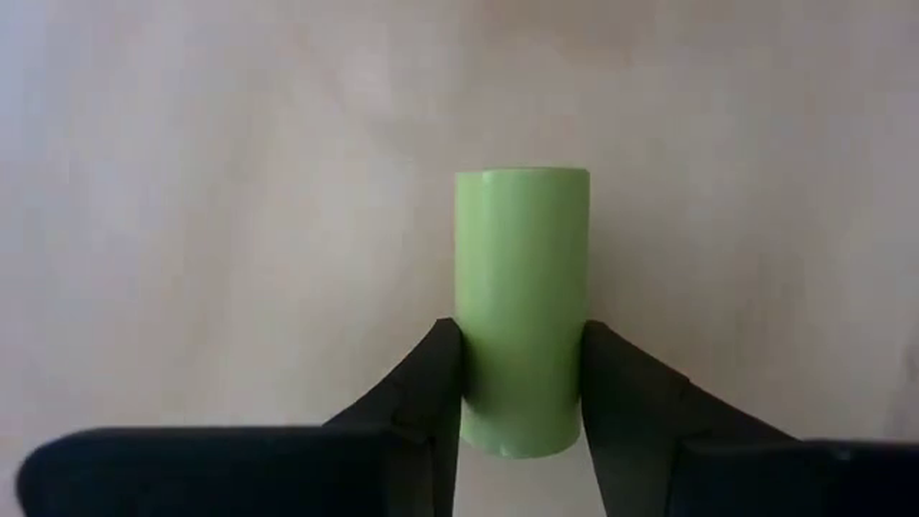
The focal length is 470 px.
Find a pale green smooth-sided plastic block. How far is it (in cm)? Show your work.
Position in the image: (521, 206)
Edge pixels: (522, 168), (522, 457)
Size in pixels = 457 - 168 = 289 px
Actual size ≈ 6.0 cm
Distance from the camera = focal length · actual size / size in pixels = 470 · 6.0 / 289 = 9.8 cm
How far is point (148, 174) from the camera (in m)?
0.13
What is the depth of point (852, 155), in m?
0.12
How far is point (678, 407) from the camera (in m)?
0.07
